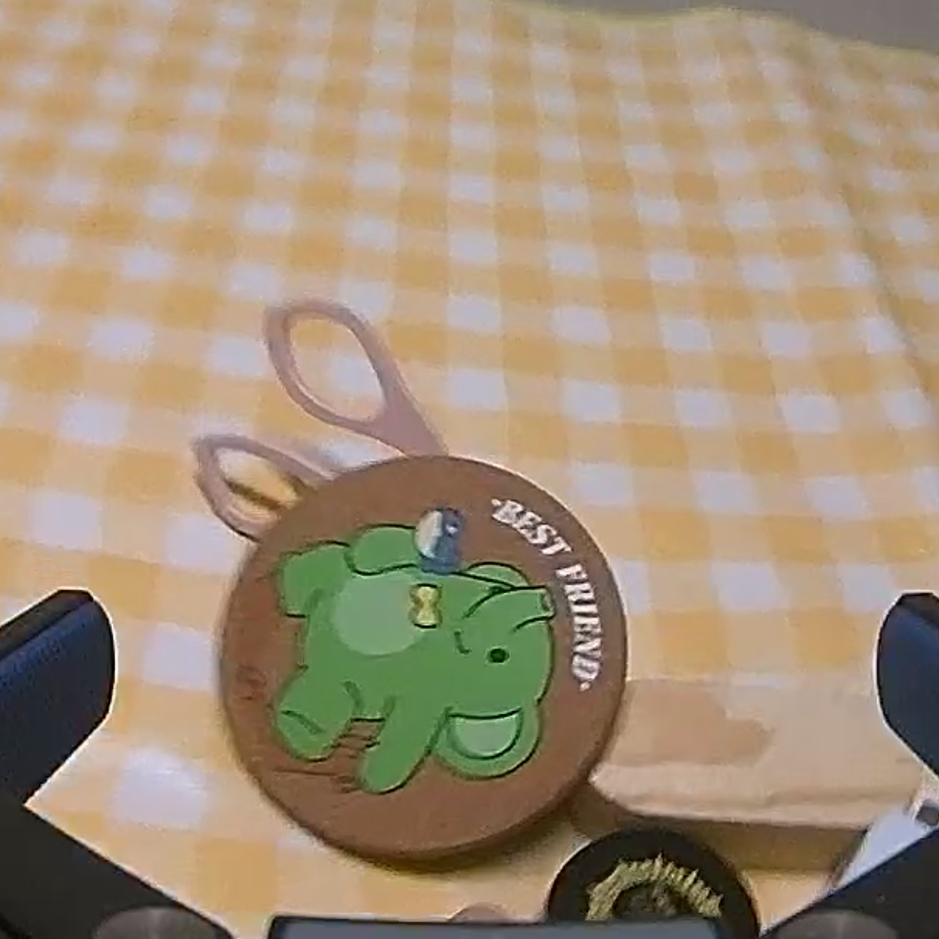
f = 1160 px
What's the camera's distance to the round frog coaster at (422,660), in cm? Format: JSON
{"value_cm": 25.6}
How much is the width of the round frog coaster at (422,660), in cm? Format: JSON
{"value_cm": 9.6}
